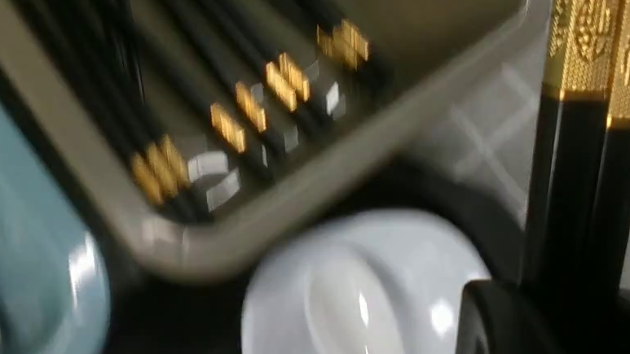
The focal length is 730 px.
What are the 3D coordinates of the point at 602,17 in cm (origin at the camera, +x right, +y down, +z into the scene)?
(3.5, -1.9, 9.0)

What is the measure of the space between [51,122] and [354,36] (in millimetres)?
187

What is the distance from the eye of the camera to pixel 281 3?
1.271ft

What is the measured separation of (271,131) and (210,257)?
0.126 metres

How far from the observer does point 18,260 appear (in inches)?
9.40

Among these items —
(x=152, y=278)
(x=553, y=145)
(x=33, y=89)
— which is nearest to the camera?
(x=553, y=145)

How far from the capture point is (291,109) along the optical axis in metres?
0.366

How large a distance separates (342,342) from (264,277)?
0.152ft

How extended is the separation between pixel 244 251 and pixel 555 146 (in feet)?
0.539

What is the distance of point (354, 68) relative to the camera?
382mm

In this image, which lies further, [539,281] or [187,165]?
[187,165]

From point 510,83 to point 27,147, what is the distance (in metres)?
0.278

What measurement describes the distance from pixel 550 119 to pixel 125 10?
11.78 inches

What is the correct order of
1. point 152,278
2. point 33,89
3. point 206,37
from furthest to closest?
point 206,37
point 152,278
point 33,89

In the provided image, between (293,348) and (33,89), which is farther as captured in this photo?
(293,348)

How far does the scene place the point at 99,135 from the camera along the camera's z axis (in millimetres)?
250

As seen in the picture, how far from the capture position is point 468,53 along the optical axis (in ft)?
0.992

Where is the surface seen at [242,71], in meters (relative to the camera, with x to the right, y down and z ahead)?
(-0.036, -0.053, 0.367)

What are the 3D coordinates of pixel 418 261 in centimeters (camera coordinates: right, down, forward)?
(4.8, 3.9, 34.6)

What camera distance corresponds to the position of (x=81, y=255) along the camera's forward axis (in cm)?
23.5

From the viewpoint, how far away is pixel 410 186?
0.354 meters

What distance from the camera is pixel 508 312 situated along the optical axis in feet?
0.341
